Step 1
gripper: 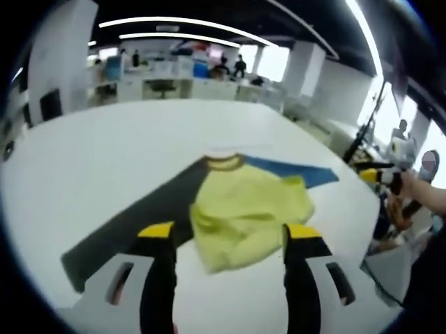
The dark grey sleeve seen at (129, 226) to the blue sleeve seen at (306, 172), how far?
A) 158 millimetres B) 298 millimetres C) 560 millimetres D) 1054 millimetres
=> C) 560 millimetres
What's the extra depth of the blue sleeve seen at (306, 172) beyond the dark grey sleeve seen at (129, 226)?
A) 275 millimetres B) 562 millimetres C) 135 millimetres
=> A) 275 millimetres
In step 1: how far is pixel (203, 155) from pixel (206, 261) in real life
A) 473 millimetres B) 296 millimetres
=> B) 296 millimetres
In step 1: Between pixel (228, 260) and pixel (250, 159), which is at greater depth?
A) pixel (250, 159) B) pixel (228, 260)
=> A) pixel (250, 159)
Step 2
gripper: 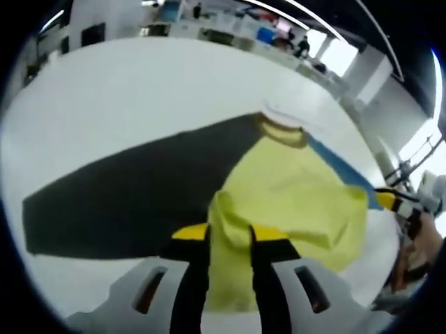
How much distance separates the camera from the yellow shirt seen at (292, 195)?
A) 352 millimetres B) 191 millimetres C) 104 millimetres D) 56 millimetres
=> B) 191 millimetres
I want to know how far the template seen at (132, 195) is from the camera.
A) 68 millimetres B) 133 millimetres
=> B) 133 millimetres
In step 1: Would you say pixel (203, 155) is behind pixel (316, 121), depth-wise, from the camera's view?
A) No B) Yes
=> A) No
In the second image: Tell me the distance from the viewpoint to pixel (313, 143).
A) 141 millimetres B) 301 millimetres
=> B) 301 millimetres
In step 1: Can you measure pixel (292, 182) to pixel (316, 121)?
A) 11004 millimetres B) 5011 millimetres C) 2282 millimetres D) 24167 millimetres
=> B) 5011 millimetres
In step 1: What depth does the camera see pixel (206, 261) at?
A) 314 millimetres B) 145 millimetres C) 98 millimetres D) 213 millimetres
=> D) 213 millimetres
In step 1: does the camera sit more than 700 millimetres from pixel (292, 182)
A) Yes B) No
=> B) No
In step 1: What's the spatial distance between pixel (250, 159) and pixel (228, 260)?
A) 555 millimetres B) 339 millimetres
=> B) 339 millimetres
